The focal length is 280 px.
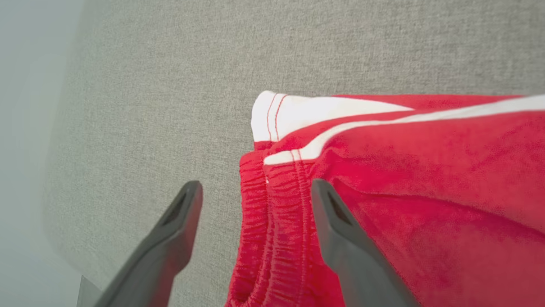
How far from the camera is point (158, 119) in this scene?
25.4cm

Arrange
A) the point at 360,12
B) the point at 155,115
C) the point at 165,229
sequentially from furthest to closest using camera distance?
1. the point at 155,115
2. the point at 360,12
3. the point at 165,229

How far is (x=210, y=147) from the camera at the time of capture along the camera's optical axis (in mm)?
216

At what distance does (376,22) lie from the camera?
171 mm

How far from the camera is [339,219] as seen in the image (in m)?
0.09

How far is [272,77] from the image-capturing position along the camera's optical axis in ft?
0.65

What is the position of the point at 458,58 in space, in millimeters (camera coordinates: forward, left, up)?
(146, -92, 47)

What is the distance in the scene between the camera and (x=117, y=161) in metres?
0.28

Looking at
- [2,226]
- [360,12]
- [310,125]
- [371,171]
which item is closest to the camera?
[371,171]

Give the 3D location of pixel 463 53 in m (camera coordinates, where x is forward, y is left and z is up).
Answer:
(0.145, -0.094, 0.049)

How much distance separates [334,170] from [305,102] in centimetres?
4.7

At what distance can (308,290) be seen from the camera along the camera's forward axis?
4.93 inches

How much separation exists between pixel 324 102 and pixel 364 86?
2.9 cm

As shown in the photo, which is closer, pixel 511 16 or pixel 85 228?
pixel 511 16

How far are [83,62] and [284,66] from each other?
1.116ft

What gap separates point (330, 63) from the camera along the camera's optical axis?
0.18m

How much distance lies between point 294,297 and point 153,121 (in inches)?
8.19

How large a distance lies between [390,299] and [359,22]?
161 millimetres

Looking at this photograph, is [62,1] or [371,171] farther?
[62,1]

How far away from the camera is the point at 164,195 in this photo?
9.24 inches

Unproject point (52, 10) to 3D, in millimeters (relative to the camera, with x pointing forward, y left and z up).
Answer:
(662, 571, 376)

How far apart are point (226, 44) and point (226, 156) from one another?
94 mm

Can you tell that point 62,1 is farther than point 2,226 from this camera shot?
Yes
